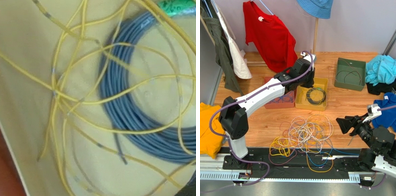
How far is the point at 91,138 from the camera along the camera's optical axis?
1.073ft

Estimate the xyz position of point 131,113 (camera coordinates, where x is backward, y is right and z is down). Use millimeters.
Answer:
(-317, 25, 11)

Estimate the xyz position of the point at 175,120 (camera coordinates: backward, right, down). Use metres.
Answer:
(-0.317, 0.056, 0.016)

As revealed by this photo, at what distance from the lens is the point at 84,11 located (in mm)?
329

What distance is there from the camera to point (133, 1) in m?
0.329

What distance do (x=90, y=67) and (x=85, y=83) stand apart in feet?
0.040

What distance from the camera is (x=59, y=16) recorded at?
1.089 feet

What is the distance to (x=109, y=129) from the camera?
0.320 m

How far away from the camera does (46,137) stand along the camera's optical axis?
326 mm

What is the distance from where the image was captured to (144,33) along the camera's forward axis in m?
0.327

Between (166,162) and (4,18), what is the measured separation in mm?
152

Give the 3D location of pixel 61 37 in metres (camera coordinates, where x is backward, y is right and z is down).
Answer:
(-0.329, -0.023, -0.042)

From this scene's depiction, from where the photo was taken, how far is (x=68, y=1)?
33.2 cm

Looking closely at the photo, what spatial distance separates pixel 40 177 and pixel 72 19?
0.370 feet

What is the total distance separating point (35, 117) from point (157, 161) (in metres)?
0.091

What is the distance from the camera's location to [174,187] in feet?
1.064
